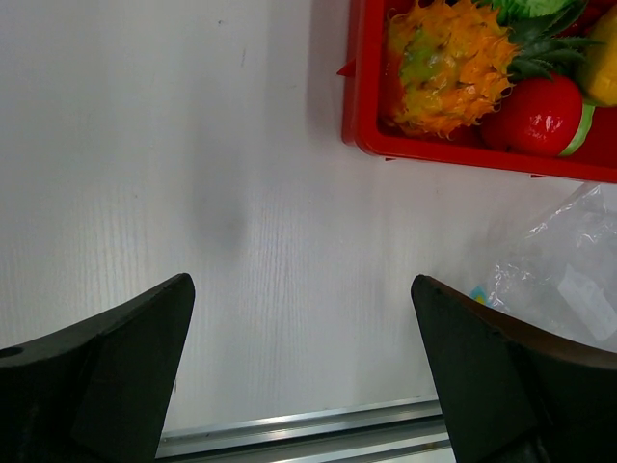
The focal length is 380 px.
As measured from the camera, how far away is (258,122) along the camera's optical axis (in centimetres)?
31.6

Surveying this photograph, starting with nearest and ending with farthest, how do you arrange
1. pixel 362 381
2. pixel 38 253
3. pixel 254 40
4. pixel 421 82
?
pixel 421 82 < pixel 38 253 < pixel 254 40 < pixel 362 381

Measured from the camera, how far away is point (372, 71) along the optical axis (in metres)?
0.26

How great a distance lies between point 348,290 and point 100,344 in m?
0.29

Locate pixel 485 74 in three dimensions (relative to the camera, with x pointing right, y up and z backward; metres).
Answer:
(0.124, 0.114, -0.264)

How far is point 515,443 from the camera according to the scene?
7.8 centimetres

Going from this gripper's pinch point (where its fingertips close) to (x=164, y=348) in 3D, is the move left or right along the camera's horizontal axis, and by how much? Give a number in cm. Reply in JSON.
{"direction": "left", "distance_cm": 4.4}

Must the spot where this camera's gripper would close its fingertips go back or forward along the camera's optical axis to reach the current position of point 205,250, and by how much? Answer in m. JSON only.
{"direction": "forward", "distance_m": 0.164}

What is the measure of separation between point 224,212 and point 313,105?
0.399 feet

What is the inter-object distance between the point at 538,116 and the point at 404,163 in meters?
0.12

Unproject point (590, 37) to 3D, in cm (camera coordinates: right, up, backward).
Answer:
(23.6, 16.6, -31.3)

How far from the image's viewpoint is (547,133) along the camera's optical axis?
31.5 cm

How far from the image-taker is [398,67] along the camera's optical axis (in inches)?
10.31

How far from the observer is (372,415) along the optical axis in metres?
0.38

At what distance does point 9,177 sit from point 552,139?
42.9 cm

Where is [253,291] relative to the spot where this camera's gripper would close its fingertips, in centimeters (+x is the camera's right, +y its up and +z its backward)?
(-4.8, -3.0, -17.9)

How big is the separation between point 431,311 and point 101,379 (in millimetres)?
100

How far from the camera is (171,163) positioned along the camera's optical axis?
0.30 m

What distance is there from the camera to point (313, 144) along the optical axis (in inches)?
13.07

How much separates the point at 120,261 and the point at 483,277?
352mm

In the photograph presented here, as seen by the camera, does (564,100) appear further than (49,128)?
Yes

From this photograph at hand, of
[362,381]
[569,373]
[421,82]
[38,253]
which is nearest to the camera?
[569,373]

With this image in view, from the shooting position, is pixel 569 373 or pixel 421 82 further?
pixel 421 82

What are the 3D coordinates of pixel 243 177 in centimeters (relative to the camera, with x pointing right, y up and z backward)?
(-5.6, 4.8, -31.7)

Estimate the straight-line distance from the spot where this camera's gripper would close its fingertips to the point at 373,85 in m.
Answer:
0.17

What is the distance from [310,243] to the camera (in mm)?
340

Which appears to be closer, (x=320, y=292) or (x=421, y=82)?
(x=421, y=82)
